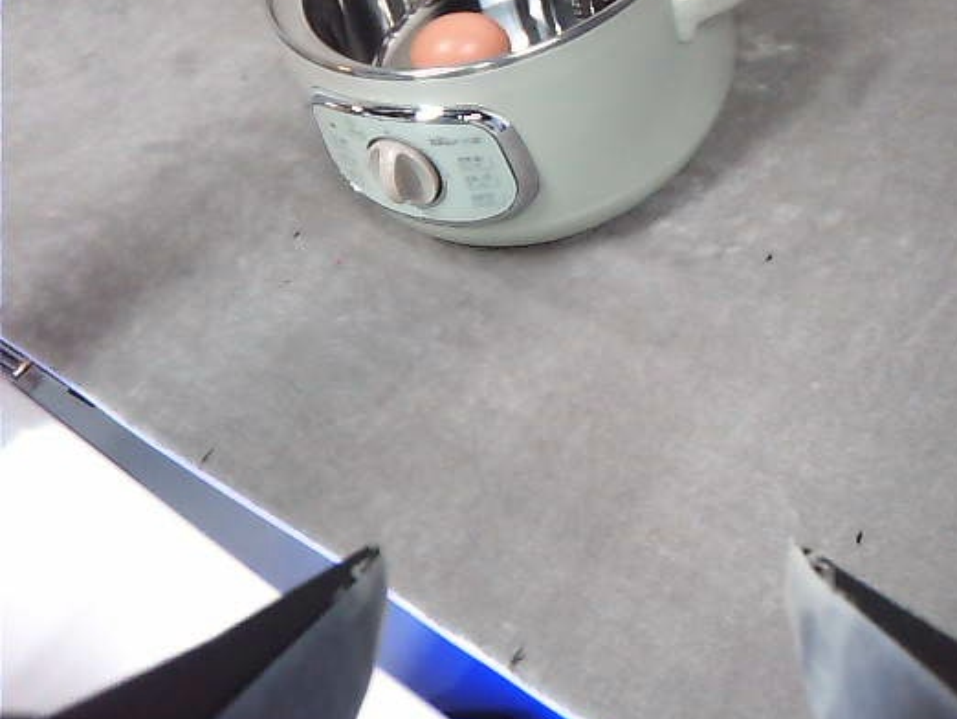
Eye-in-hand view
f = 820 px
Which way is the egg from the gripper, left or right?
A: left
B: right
A: left
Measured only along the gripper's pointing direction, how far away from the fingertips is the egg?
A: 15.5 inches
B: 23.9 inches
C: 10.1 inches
A: 15.5 inches
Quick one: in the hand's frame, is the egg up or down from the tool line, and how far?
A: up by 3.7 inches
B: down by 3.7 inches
A: up by 3.7 inches
